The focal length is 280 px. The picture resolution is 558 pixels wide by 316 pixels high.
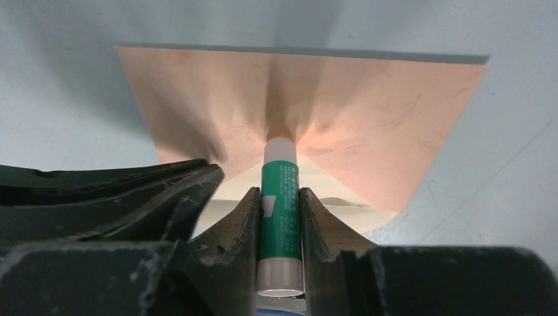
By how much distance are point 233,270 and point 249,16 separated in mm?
93

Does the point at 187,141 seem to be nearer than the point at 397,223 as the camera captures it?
Yes

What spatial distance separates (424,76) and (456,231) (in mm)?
153

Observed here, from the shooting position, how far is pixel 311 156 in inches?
6.52

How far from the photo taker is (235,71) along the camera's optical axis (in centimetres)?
12.8

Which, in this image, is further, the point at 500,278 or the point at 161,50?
the point at 161,50

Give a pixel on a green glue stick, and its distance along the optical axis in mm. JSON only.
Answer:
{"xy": [279, 197], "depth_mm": 133}

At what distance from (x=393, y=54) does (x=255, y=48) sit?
58 millimetres

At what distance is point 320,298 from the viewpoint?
0.243ft

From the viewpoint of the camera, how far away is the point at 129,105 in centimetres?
14.5

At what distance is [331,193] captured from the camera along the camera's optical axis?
191 millimetres

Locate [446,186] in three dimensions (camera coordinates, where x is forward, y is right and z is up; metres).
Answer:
(0.181, 0.107, -0.018)

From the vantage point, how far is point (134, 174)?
133mm

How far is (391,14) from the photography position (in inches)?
4.22

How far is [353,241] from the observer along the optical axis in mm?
77

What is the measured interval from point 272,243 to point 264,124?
61mm

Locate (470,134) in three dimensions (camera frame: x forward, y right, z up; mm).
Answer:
(148, 100, 13)

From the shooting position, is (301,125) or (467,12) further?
(301,125)
